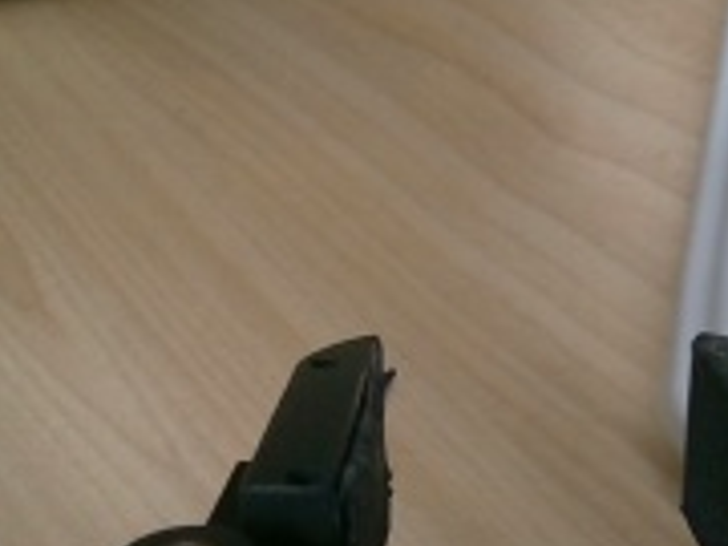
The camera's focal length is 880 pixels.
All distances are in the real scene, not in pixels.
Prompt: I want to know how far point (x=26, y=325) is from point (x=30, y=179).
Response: About 3.7 cm.

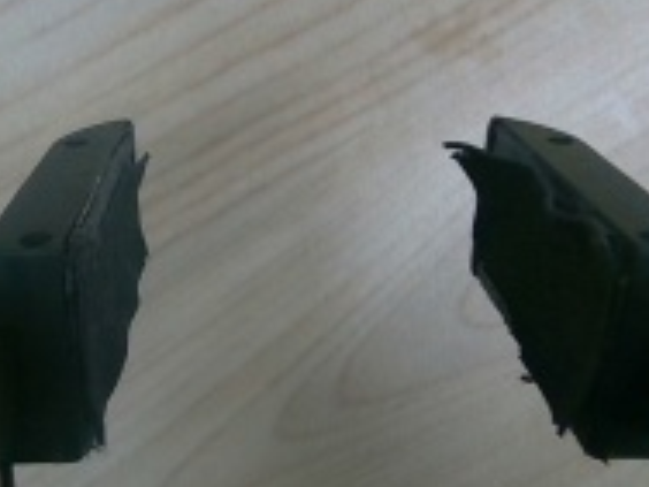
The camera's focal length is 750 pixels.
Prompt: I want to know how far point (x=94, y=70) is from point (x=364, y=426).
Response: About 9.4 cm.

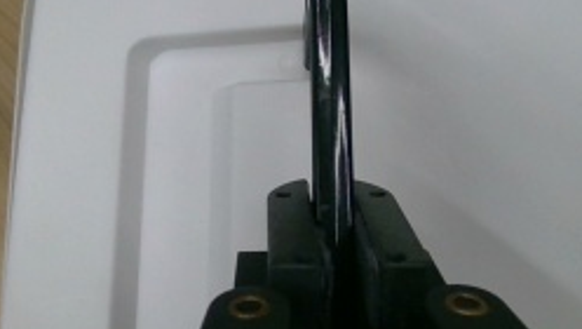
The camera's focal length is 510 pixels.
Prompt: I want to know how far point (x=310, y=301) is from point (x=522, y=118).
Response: About 12.0 cm.

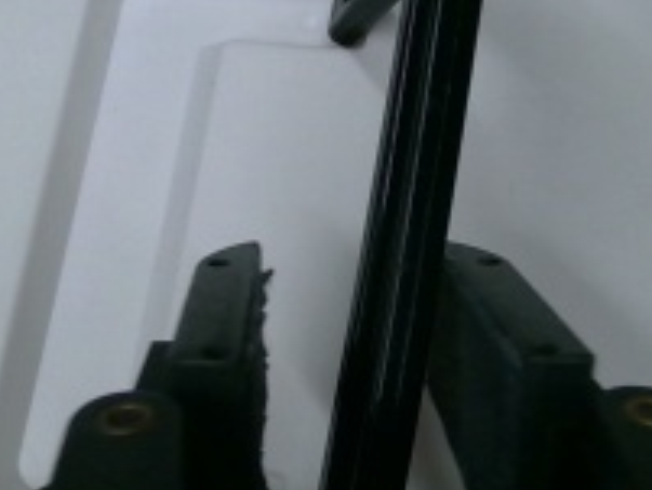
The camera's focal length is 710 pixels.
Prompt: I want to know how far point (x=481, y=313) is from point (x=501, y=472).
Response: About 1.7 cm.

